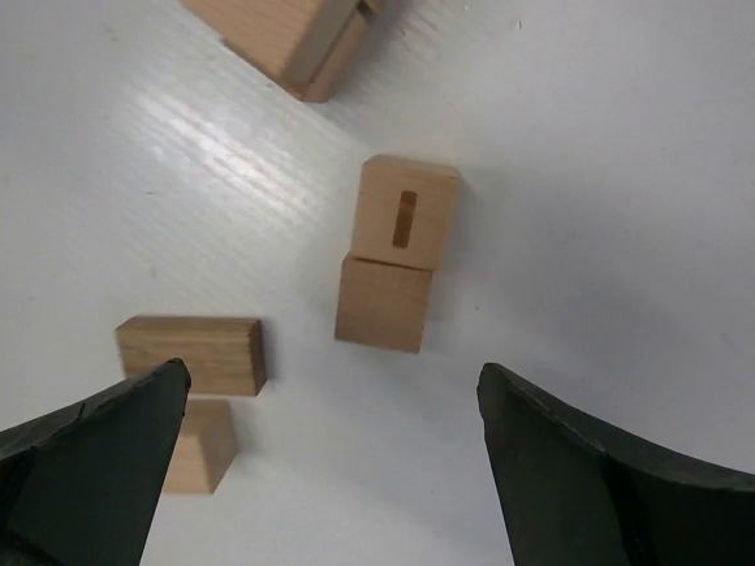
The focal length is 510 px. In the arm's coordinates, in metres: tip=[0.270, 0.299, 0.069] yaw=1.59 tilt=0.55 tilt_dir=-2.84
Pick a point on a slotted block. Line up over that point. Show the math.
Slotted block: at (302, 42)
Spot straight below the gripper: (350, 333)
Gap right in the picture ≈ -0.005 m
Gap up in the picture ≈ 0.087 m
Picture right, in the arm's axes = (cos(yaw), sin(yaw)) = (cos(1.59), sin(1.59)) = (-0.019, 1.000)
Picture up, in the arm's axes = (-sin(yaw), cos(yaw)) = (-1.000, -0.019)
Move = gap right × picture right + gap up × picture up = -0.005 × (-0.019, 1.000) + 0.087 × (-1.000, -0.019) = (-0.087, -0.007) m
Goal = tip + move = (0.270, 0.299) + (-0.087, -0.007) = (0.183, 0.292) m
Length of the move = √((-0.087)² + (-0.007)²) = 0.087 m
Already lined up (within 0.02 m)? 0.087 ≥ 0.02, so no
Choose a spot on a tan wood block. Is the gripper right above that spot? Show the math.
Tan wood block: at (383, 298)
Spot straight below the gripper: (350, 333)
Gap right in the picture ≈ 0.012 m
Gap up in the picture ≈ 0.014 m
Picture right, in the arm's axes = (cos(yaw), sin(yaw)) = (cos(1.59), sin(1.59)) = (-0.019, 1.000)
Picture up, in the arm's axes = (-sin(yaw), cos(yaw)) = (-1.000, -0.019)
Move = gap right × picture right + gap up × picture up = 0.012 × (-0.019, 1.000) + 0.014 × (-1.000, -0.019) = (-0.014, 0.012) m
Goal = tip + move = (0.270, 0.299) + (-0.014, 0.012) = (0.256, 0.311) m
Length of the move = √((-0.014)² + 0.012²) = 0.018 m
Lined up (within 0.02 m)? 0.018 < 0.02, so yes
